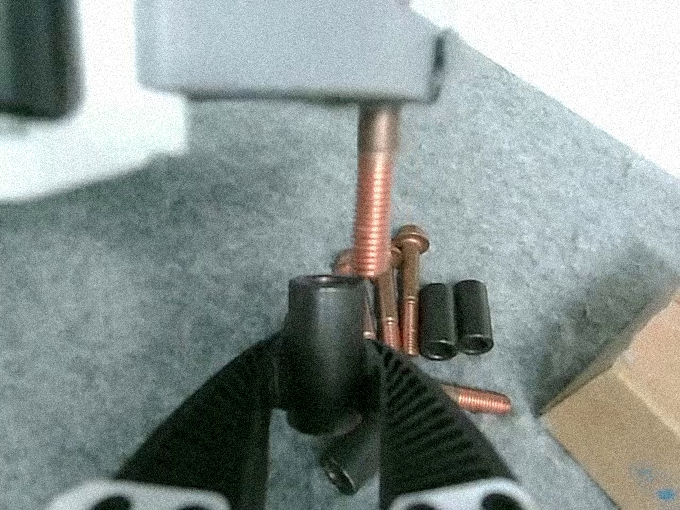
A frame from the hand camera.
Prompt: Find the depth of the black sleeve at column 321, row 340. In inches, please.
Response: 4.3 in.

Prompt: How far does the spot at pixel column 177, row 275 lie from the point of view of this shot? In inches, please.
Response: 8.3 in.

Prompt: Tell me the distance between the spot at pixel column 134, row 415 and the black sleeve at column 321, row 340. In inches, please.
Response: 4.0 in.

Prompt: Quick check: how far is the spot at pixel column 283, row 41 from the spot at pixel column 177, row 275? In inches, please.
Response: 6.6 in.

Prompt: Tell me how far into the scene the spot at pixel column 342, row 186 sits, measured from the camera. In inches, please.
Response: 10.7 in.

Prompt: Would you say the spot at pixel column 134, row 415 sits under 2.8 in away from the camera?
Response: No.

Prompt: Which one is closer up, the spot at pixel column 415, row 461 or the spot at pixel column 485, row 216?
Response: The spot at pixel column 415, row 461.

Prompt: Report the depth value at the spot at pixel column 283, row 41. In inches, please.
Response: 2.4 in.

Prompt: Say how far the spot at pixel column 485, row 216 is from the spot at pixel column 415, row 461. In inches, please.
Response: 8.8 in.

